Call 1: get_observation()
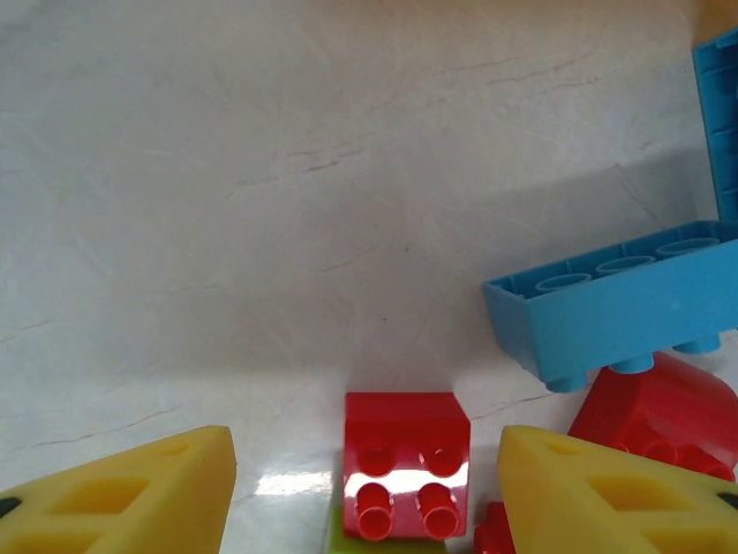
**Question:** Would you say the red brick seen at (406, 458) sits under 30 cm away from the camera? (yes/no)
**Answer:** Yes.

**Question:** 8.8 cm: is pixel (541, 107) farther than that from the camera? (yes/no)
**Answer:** Yes.

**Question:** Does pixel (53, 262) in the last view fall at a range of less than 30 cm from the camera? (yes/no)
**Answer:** Yes.

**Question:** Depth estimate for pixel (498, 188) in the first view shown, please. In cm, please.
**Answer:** 12.3

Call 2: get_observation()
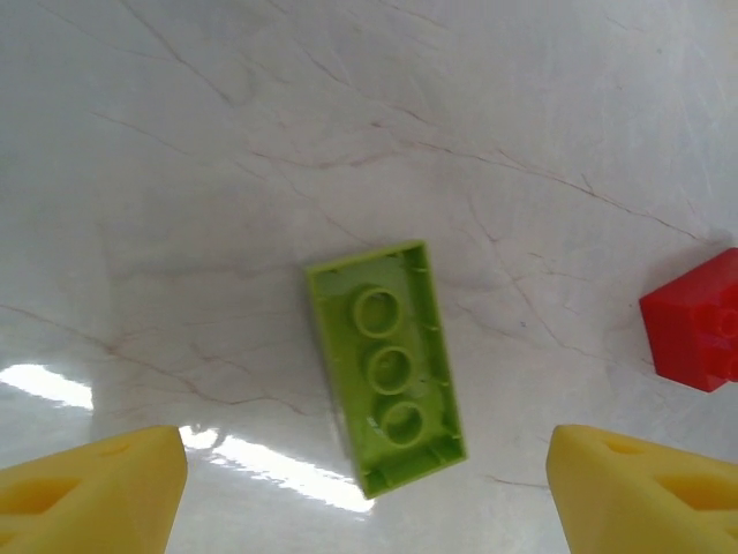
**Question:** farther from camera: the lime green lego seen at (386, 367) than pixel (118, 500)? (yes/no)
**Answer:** Yes.

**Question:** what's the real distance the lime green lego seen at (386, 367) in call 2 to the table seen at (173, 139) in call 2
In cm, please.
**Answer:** 7.9

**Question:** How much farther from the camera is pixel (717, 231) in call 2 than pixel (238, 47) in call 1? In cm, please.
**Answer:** 4.7

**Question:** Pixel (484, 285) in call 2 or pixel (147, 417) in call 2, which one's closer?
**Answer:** pixel (147, 417) in call 2

